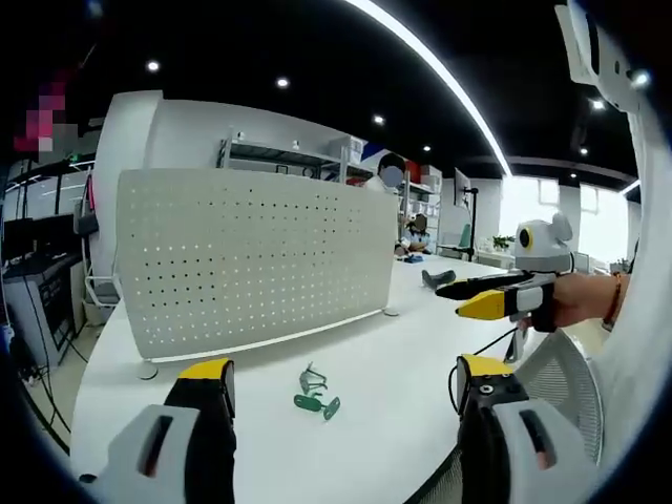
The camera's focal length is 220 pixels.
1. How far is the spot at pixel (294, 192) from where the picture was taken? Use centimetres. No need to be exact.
Estimated at 47 centimetres.
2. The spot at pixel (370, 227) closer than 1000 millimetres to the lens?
Yes.
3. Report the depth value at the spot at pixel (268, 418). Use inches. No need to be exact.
10 inches, roughly.
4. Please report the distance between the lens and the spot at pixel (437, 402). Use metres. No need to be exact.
Estimated at 0.31 metres.
